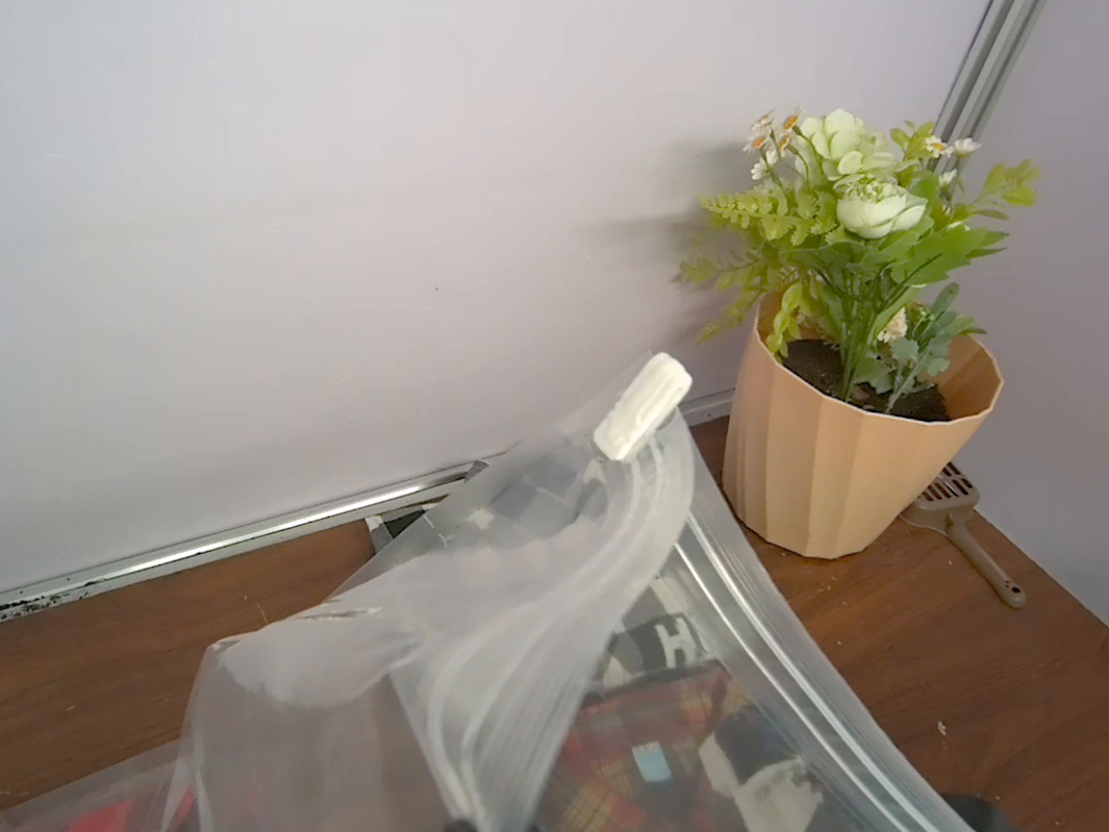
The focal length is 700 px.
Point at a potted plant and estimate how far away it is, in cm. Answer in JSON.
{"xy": [859, 216], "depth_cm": 47.4}
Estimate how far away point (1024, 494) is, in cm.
69.2
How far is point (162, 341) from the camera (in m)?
0.519
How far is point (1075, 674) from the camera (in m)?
0.588
